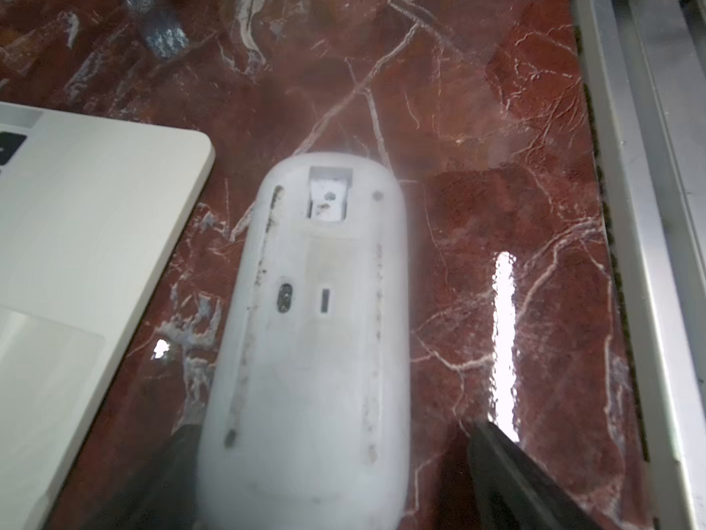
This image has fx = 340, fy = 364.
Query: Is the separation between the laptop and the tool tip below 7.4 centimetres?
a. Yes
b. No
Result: b
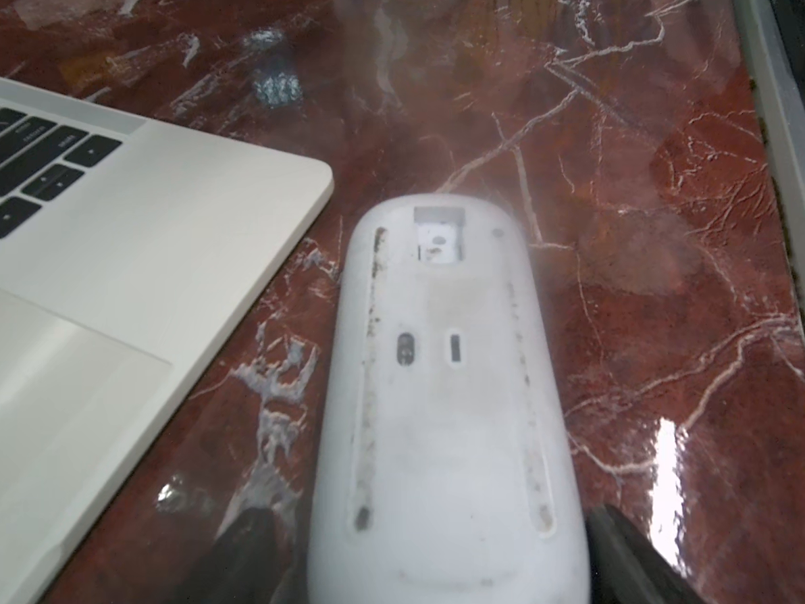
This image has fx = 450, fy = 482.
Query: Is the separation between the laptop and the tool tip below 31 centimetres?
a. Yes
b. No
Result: a
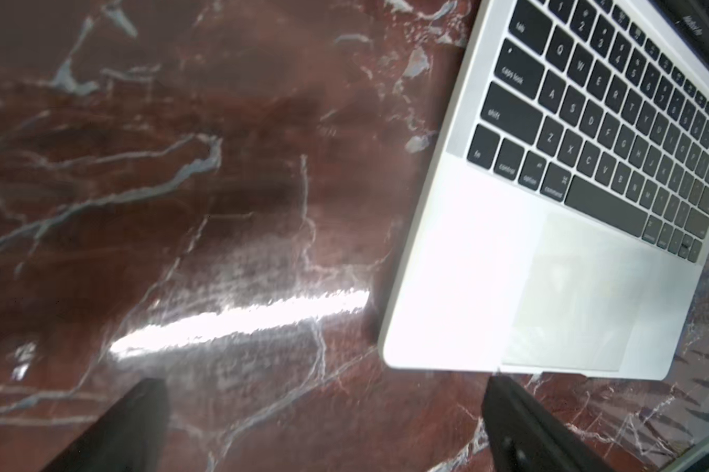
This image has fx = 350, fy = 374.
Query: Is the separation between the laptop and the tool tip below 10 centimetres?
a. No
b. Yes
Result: a
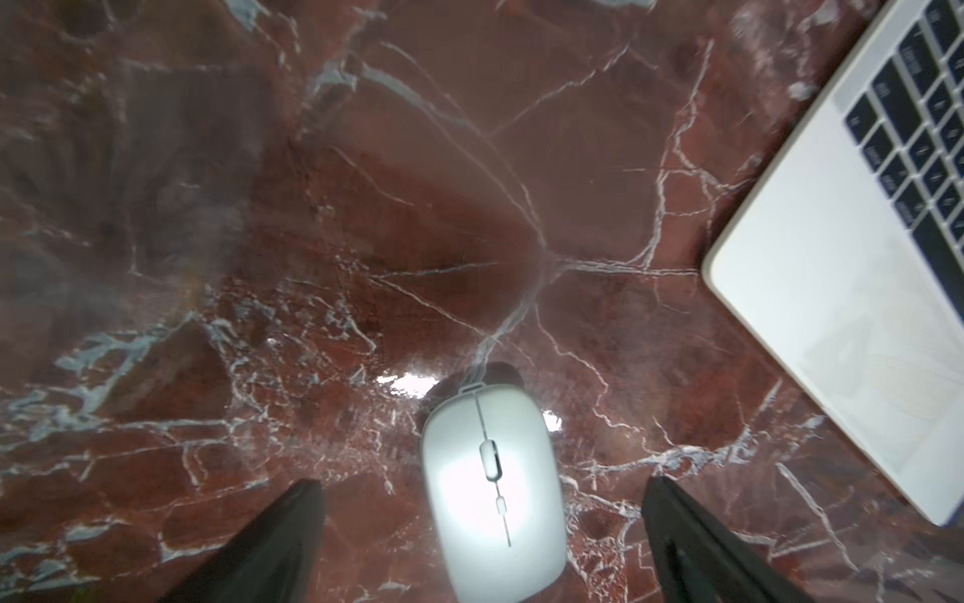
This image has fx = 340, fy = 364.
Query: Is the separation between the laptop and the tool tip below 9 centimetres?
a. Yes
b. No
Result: b
